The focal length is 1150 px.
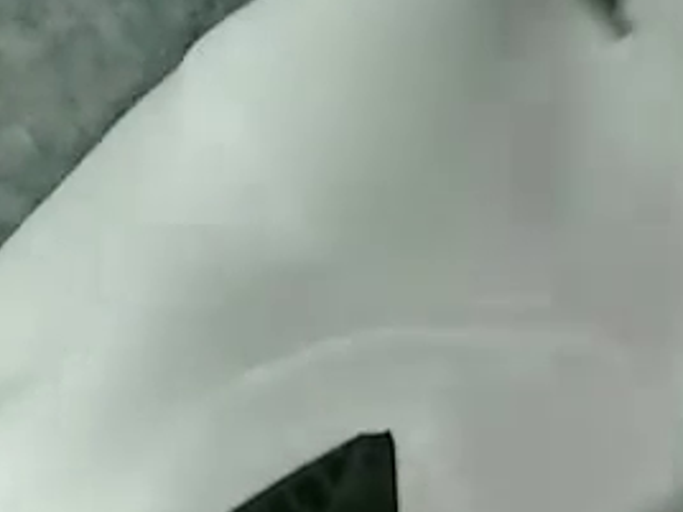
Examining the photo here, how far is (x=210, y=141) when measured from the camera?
0.691 ft

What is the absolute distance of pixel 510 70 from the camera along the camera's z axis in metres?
0.203

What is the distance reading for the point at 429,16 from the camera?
0.680ft

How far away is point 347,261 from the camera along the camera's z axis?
0.196 metres

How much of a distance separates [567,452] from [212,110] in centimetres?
8.8

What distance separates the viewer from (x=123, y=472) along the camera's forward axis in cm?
20.8

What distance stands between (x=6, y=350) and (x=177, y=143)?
1.89 inches

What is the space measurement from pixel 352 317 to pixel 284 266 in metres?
0.017

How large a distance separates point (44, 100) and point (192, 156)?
0.099ft

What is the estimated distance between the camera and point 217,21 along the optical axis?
0.705 feet

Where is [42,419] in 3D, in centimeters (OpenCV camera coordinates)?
(-5.3, 2.9, 21.1)

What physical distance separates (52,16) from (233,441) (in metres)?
0.087

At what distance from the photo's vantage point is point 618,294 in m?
0.185

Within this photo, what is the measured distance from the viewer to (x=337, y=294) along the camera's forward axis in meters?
0.194

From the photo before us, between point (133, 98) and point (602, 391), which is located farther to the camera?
point (133, 98)

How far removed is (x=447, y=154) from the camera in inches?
7.95

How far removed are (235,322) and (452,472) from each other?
0.151ft

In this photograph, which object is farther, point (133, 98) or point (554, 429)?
point (133, 98)

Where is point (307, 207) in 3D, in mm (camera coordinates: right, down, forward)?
(-6, -9, 205)

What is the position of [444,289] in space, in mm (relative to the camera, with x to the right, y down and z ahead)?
(17, 5, 190)
